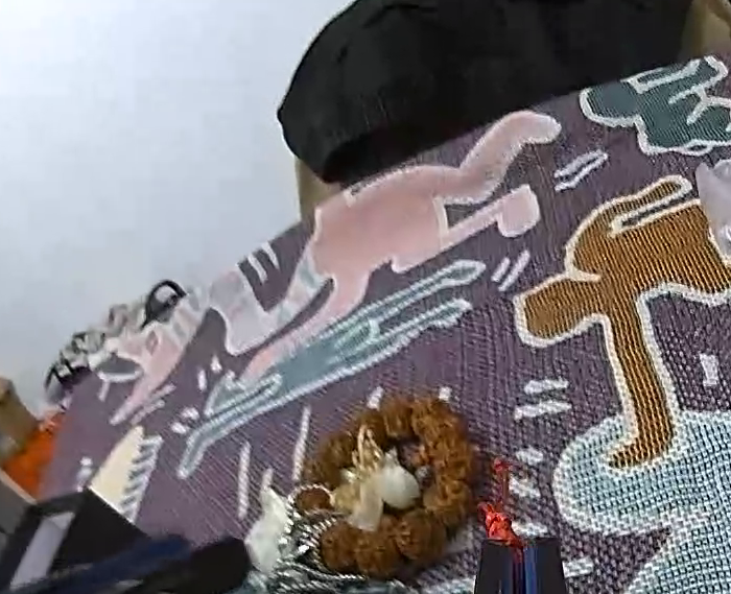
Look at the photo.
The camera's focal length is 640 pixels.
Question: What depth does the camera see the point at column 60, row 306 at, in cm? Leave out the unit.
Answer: 216.5

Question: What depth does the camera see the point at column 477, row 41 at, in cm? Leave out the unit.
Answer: 62.1

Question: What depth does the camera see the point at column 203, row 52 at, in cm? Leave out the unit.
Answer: 167.3

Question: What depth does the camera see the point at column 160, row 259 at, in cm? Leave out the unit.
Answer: 203.4

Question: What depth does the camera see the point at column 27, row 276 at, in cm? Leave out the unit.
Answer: 210.9

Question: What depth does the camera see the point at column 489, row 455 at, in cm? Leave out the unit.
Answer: 25.3

